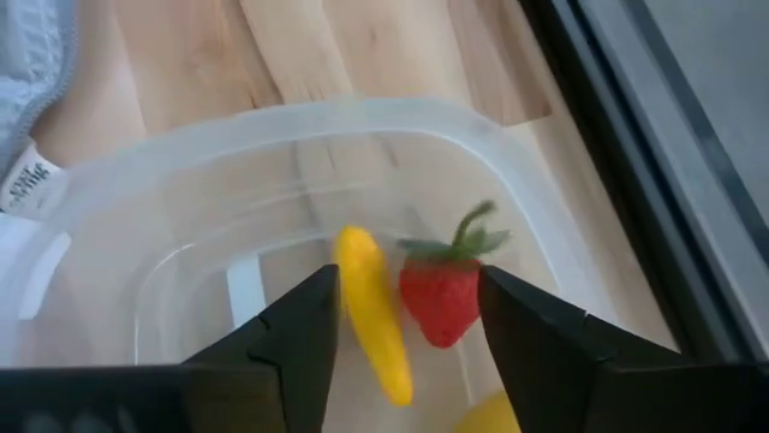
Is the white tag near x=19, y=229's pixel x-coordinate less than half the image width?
yes

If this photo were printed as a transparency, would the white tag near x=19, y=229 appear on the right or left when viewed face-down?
right

